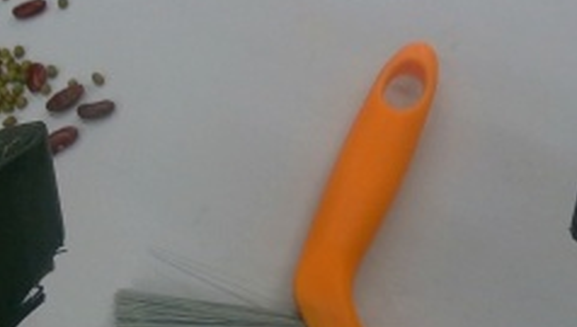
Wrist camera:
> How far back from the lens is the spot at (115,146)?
~21.1 cm
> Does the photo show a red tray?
no
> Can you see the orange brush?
yes
